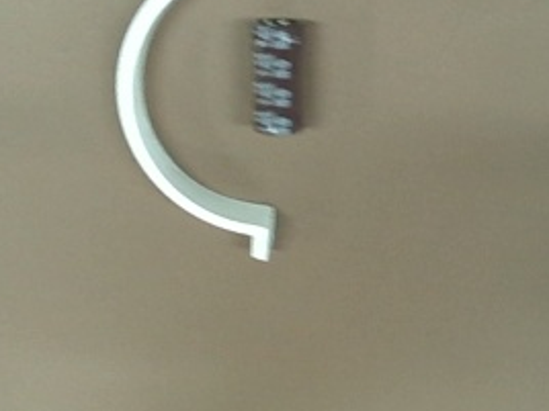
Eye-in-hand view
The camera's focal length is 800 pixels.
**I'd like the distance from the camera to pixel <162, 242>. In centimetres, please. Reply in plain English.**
The camera sees pixel <162, 242> at a depth of 50.7 centimetres.

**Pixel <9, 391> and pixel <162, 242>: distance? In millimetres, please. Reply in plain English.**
A string stretched from pixel <9, 391> to pixel <162, 242> would measure 165 millimetres.

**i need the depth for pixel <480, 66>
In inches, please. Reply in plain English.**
Relative to the camera, pixel <480, 66> sits at a depth of 17.6 inches.

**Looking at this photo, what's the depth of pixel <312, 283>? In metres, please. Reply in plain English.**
The distance between the lens and pixel <312, 283> is 0.510 metres.

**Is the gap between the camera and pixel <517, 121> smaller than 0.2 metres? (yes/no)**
no

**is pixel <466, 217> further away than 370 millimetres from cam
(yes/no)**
yes

